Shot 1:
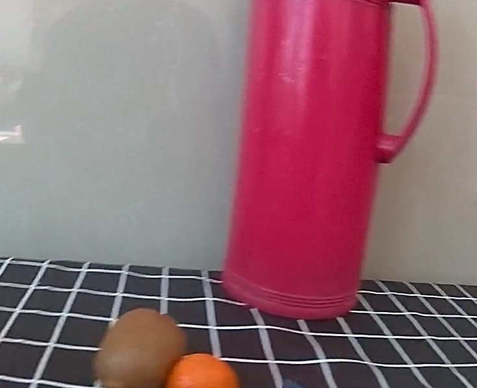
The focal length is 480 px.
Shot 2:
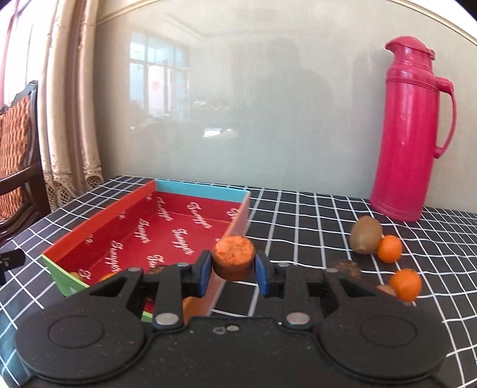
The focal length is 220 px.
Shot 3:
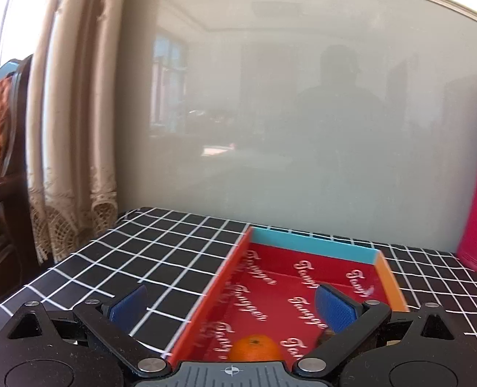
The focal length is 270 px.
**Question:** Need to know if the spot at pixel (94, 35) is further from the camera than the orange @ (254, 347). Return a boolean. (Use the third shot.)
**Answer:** True

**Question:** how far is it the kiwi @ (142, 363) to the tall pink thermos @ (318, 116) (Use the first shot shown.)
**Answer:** Straight line: 9.3 inches.

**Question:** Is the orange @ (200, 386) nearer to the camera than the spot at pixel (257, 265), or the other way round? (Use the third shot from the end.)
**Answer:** The orange @ (200, 386) is nearer the lens.

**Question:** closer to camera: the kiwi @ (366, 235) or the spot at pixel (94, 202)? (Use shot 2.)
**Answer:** The kiwi @ (366, 235) is closest.

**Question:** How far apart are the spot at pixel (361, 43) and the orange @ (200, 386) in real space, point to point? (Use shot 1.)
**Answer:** Around 11.3 inches, point to point.

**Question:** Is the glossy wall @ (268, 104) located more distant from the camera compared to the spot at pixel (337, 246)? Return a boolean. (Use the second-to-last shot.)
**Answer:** True

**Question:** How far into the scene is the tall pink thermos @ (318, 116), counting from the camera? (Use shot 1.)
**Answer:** Depth: 15.1 inches.

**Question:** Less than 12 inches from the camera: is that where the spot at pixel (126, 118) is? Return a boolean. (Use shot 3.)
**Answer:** False

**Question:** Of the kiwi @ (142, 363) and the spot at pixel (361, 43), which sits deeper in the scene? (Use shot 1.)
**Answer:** The spot at pixel (361, 43), it's more distant.

